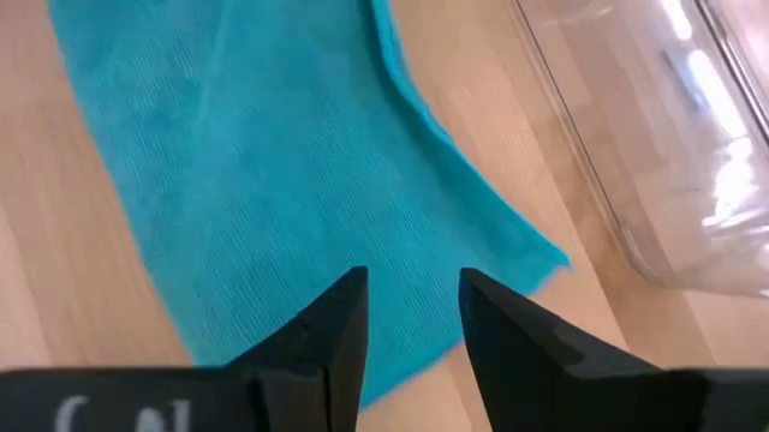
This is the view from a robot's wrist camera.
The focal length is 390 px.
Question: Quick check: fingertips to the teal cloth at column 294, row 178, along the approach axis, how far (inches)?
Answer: 2.9 inches

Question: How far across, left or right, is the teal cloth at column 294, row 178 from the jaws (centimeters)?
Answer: left: 5.1 centimeters

